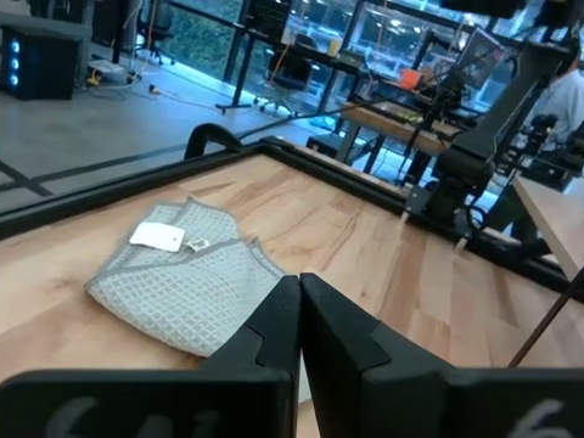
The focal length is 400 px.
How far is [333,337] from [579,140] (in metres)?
2.21

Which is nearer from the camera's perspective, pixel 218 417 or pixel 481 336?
pixel 218 417

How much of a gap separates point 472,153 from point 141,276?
1.921 ft

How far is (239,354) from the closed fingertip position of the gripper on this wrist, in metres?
0.05

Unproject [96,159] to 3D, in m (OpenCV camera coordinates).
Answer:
(-1.304, -0.393, 2.530)

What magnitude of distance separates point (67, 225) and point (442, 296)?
1.511 feet

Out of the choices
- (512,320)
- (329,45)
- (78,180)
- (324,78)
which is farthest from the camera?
(324,78)

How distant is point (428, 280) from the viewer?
22.05 inches

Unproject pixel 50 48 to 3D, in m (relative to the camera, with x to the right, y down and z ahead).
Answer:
(-1.975, -1.399, 3.063)

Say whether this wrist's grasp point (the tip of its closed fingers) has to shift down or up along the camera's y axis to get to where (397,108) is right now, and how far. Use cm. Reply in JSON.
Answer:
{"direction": "up", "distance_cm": 64.7}

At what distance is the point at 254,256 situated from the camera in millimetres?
441

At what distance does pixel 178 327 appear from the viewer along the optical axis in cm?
28.9

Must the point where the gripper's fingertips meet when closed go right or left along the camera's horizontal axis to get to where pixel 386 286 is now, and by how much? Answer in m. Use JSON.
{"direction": "right", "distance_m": 0.116}

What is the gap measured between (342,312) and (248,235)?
421 millimetres

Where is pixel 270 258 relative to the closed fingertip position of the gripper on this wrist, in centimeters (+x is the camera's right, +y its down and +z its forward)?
(-2.7, 2.7, 35.7)

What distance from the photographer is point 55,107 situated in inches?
123.72

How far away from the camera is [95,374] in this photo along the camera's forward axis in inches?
1.33

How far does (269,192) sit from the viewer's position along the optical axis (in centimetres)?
64.5

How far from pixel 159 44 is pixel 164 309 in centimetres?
569.3

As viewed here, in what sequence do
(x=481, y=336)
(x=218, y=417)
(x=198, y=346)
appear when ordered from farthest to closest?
(x=481, y=336)
(x=198, y=346)
(x=218, y=417)

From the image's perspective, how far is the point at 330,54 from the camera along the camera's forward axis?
430.8 centimetres

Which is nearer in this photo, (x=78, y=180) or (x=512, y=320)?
(x=512, y=320)

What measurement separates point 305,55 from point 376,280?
14.039 ft

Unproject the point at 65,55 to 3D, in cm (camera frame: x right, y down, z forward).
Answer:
(-192.4, -138.8, 318.6)

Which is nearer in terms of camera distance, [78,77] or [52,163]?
[52,163]

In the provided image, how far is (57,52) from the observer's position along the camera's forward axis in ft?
10.27

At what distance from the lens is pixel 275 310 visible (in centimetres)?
8.0
